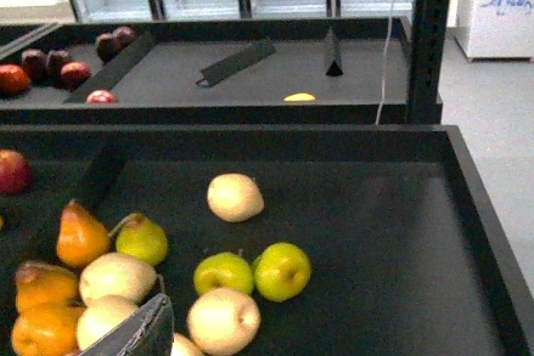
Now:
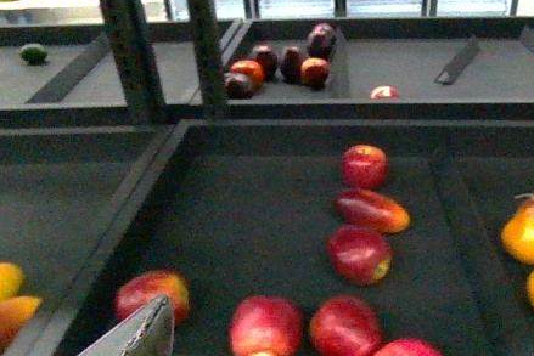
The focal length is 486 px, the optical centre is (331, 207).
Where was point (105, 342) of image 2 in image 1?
on the gripper
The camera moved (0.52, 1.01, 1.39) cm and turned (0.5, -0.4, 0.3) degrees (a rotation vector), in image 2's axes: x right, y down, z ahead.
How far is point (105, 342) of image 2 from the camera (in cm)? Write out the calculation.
In image 1: it moves with the camera, so can't triangulate
Estimated depth ≈ 8.1 cm
